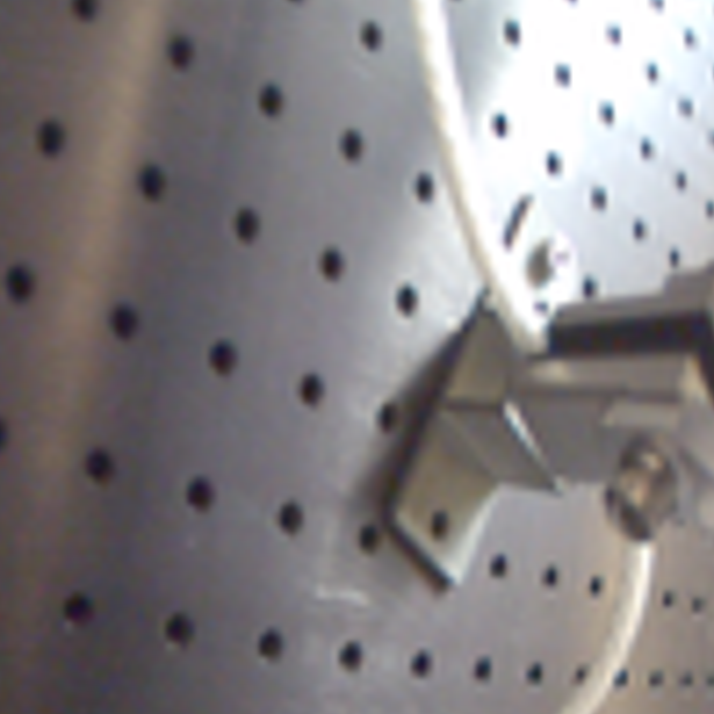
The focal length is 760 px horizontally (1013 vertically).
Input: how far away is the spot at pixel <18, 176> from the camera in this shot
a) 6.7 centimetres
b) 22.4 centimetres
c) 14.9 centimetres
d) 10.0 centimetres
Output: c
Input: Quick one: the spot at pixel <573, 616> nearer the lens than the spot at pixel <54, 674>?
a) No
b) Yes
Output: a
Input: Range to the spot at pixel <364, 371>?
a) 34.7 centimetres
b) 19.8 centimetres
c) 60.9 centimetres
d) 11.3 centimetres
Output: b
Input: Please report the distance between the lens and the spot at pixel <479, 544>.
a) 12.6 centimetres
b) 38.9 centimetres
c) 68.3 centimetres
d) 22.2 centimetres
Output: d
